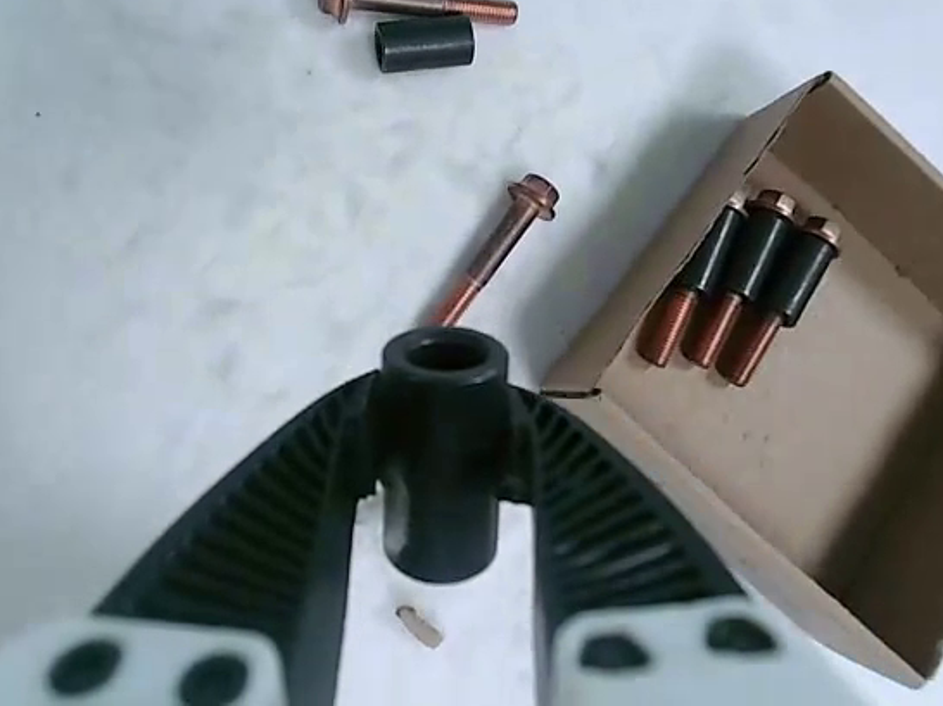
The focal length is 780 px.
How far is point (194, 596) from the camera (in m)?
0.082
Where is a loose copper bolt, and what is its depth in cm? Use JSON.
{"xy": [496, 251], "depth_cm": 27.6}
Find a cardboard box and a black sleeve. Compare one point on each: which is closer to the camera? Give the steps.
Cardboard box: at (859, 394), depth ≈ 31.2 cm
Black sleeve: at (441, 472), depth ≈ 11.7 cm
Compare the depths: 11.7 < 31.2
Closer: black sleeve
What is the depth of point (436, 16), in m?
0.284
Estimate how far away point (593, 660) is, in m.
0.074
